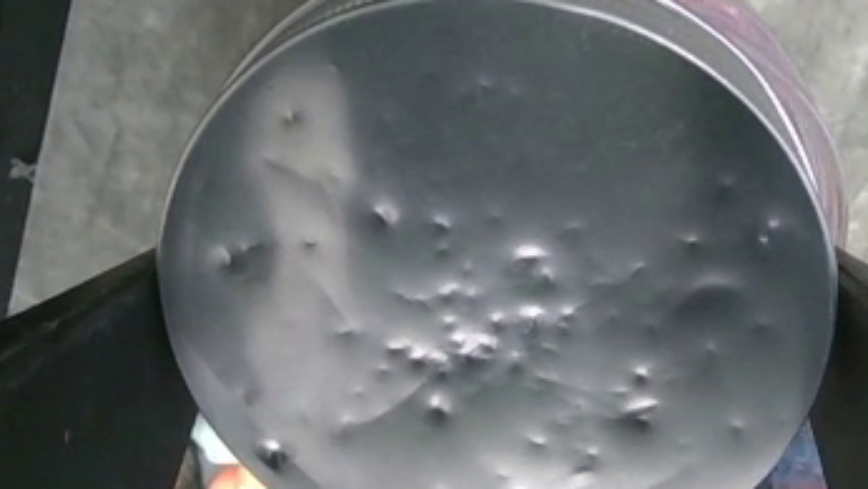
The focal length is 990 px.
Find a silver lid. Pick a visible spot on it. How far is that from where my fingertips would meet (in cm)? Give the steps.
Where the fingertips would meet: at (501, 264), depth ~ 14.9 cm
Silver lid: at (497, 259), depth ~ 11.3 cm
Ahead = object depth - fingertip depth = 11.3 - 14.9 = -3.6 cm
Right of the fingertips ~ 0.1 cm
Down from the fingertips ~ -0.5 cm
Straight-line distance = sqrt(ahead**2 + right**2 + down**2) = sqrt((-3.6)**2 + 0.1**2 + (-0.5)**2) = 3.6 cm
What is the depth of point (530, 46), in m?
0.10
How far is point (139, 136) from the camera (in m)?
0.23
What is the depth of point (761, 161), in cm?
10.8
